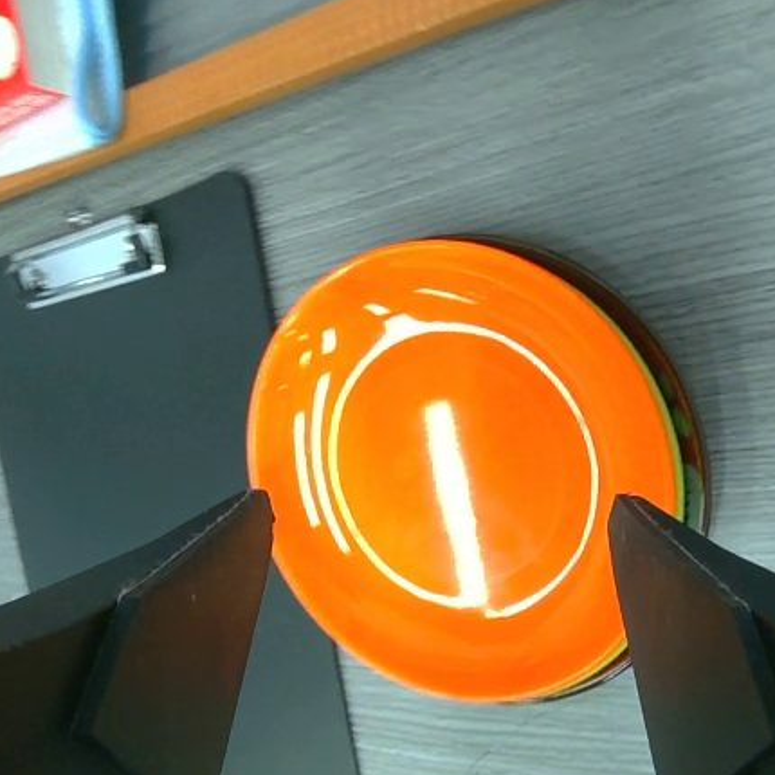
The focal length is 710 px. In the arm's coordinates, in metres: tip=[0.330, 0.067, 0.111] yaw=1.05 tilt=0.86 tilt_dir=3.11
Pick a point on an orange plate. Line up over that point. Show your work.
Orange plate: pixel (453, 420)
Spot straight below the gripper: (561, 449)
Offset right in the picture ≈ -0.038 m
Offset up in the picture ≈ 0.006 m
Picture right, in the arm's axes = (cos(yaw), sin(yaw)) = (cos(1.05), sin(1.05)) = (0.498, 0.867)
Picture up, in the arm's axes = (-sin(yaw), cos(yaw)) = (-0.867, 0.498)
Move = offset right · picture right + offset up · picture up = -0.038 · (0.498, 0.867) + 0.006 · (-0.867, 0.498) = (-0.024, -0.030) m
Goal = tip + move = (0.330, 0.067) + (-0.024, -0.030) = (0.306, 0.037) m
Distance to move = √((-0.024)² + (-0.030)²) = 0.038 m
Lined up already (within 0.02 m)? 0.038 ≥ 0.02, so no
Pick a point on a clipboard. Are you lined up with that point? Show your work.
Clipboard: pixel (125, 330)
Spot straight below the gripper: (561, 449)
Offset right in the picture ≈ -0.216 m
Offset up in the picture ≈ 0.034 m
Picture right, in the arm's axes = (cos(yaw), sin(yaw)) = (cos(1.05), sin(1.05)) = (0.498, 0.867)
Picture up, in the arm's axes = (-sin(yaw), cos(yaw)) = (-0.867, 0.498)
Move = offset right · picture right + offset up · picture up = -0.216 · (0.498, 0.867) + 0.034 · (-0.867, 0.498) = (-0.137, -0.170) m
Goal = tip + move = (0.330, 0.067) + (-0.137, -0.170) = (0.193, -0.103) m
Distance to move = √((-0.137)² + (-0.170)²) = 0.218 m
Lined up (within 0.02 m)? 0.218 ≥ 0.02, so no
